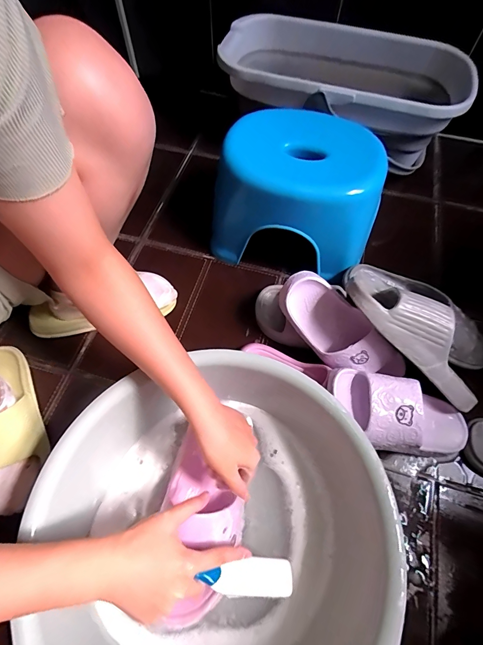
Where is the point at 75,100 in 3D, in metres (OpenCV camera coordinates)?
(-0.136, -0.182, 0.270)

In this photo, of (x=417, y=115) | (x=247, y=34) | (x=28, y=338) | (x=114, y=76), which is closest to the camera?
(x=114, y=76)

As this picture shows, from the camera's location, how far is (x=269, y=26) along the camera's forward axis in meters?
0.741

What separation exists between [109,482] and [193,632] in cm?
20.6

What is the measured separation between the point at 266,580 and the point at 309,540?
80 mm

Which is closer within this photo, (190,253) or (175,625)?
(175,625)

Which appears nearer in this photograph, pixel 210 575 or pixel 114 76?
pixel 114 76

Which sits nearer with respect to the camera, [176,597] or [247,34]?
[176,597]

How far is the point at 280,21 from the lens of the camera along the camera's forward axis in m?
0.737

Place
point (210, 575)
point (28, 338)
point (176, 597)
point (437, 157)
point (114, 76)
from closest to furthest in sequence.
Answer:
point (114, 76) < point (176, 597) < point (210, 575) < point (28, 338) < point (437, 157)

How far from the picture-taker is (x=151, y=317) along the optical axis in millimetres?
363

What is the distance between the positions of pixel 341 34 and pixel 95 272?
0.831 meters

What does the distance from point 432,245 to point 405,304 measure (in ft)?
1.544

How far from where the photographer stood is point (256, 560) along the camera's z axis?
0.384 meters

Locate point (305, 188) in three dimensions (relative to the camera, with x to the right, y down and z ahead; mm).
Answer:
(100, -209, 513)

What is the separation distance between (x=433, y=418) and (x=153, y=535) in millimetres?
426

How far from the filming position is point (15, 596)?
26.8 cm

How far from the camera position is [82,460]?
415 mm

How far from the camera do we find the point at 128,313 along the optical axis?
0.349 m

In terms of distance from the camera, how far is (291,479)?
0.466m

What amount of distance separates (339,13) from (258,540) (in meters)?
1.100

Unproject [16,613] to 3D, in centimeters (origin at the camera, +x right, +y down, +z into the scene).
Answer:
(-18.2, 23.6, 26.8)

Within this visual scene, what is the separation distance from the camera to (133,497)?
0.454 meters
